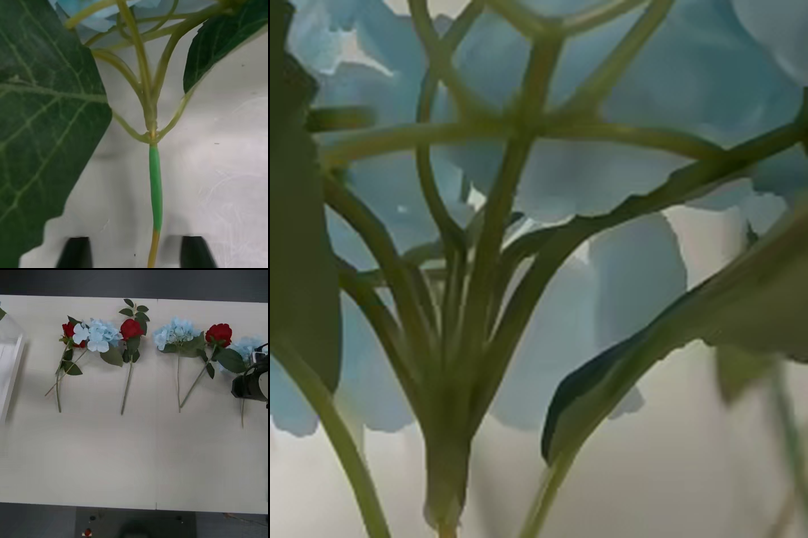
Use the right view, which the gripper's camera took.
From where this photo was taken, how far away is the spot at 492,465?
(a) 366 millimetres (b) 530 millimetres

a

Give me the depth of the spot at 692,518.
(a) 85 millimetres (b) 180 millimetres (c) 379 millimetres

c

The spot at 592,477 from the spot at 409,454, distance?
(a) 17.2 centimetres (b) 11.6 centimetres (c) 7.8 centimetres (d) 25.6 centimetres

c

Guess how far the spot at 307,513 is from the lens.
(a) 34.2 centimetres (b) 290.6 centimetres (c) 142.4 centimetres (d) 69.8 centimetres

a

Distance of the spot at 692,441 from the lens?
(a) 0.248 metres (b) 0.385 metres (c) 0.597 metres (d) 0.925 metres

b

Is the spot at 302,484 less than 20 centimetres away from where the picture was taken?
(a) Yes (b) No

b

